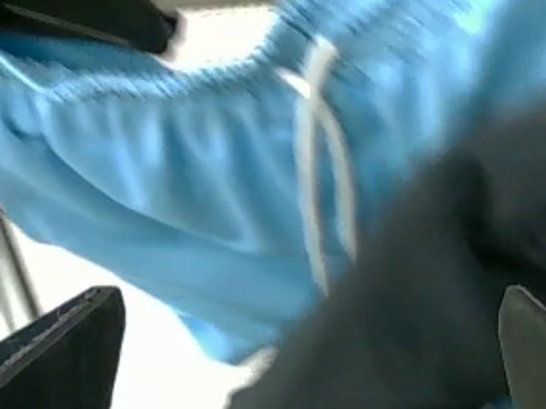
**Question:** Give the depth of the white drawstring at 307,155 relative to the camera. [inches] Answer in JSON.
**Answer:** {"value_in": 12.0}

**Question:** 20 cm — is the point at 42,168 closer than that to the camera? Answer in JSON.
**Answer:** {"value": false}

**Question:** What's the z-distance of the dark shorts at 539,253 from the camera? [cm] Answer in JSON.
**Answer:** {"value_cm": 21.0}

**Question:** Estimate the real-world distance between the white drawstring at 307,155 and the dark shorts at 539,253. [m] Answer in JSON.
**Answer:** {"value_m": 0.119}

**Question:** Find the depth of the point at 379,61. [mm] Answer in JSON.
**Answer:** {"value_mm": 274}

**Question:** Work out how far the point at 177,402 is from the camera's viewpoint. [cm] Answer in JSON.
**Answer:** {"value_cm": 57.1}

